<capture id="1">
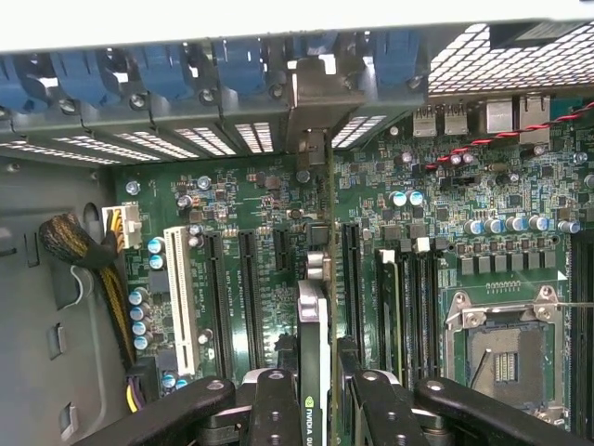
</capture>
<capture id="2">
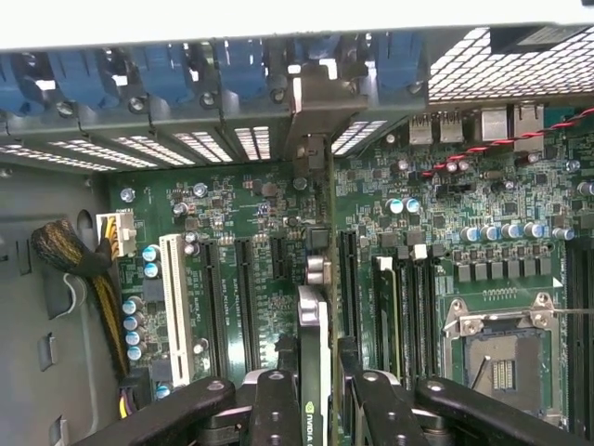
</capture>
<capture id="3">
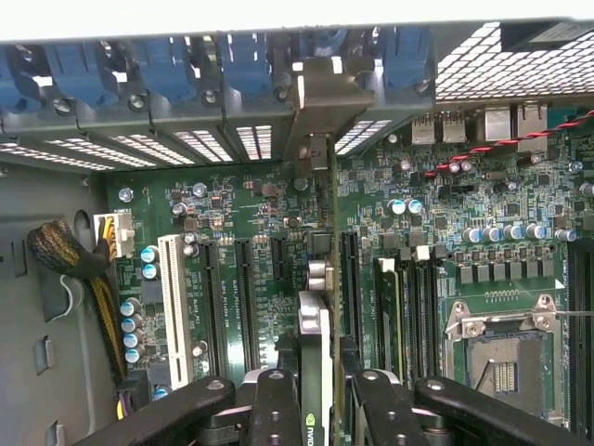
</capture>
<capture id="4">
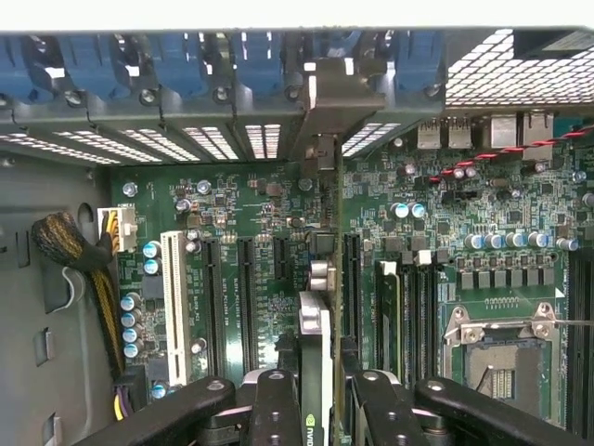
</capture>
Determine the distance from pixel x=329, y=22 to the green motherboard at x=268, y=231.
6.2 in
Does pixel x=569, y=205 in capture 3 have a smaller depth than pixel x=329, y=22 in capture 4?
no
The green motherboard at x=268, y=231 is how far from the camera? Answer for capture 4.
8.5 in
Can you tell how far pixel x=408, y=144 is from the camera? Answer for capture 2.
8.2 in
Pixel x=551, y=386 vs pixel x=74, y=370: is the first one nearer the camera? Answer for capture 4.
no
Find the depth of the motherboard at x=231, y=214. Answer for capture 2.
8.5 in
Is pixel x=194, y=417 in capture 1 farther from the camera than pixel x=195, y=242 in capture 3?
no
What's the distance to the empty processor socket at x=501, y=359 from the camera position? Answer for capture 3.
8.9 in
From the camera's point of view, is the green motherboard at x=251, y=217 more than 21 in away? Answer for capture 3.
no
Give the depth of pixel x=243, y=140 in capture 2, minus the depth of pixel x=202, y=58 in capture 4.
1.9 in
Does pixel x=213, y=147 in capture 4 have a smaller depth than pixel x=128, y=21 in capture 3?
no
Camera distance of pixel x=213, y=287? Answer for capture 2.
8.6 in
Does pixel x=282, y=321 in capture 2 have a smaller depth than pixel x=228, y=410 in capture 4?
no
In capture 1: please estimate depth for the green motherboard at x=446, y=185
8.7 in
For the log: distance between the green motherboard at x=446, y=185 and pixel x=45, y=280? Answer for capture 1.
8.5 in
